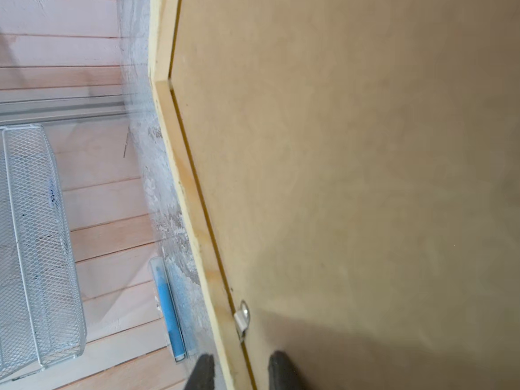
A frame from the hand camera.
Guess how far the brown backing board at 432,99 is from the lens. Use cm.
3.8
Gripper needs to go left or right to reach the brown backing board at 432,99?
right
